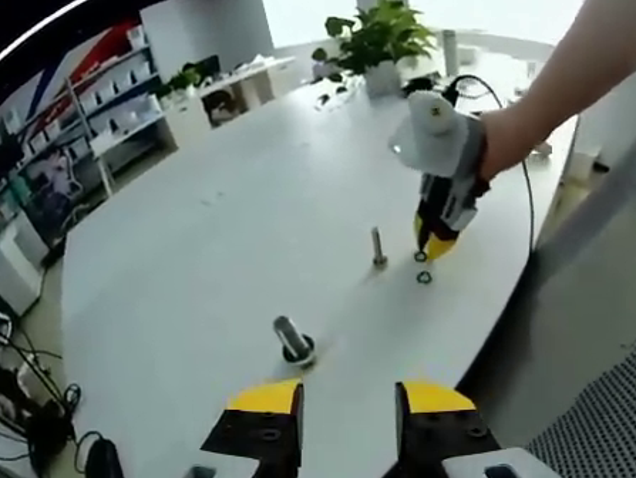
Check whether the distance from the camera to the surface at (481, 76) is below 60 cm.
no

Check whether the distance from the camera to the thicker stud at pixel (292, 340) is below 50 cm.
yes

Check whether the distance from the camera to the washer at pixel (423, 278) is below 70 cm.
yes

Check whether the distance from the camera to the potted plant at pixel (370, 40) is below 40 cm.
no

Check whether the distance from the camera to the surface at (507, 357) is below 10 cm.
no

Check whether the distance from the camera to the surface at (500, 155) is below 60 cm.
yes

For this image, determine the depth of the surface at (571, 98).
18.2 cm from the camera.

